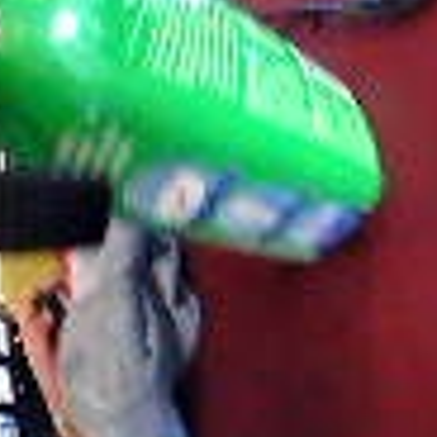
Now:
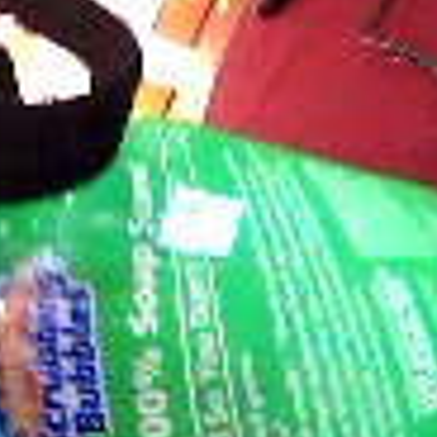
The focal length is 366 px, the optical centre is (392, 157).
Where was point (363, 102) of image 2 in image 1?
hidden
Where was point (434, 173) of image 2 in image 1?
hidden
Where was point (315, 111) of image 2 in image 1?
hidden
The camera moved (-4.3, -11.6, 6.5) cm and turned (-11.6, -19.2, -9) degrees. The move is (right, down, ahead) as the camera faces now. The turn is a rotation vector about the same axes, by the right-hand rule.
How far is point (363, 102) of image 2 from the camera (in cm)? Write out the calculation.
Match in image 1: hidden, so can't triangulate
Estimated depth ≈ 27.0 cm
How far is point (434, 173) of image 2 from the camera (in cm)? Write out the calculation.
Match in image 1: hidden, so can't triangulate
Estimated depth ≈ 20.0 cm
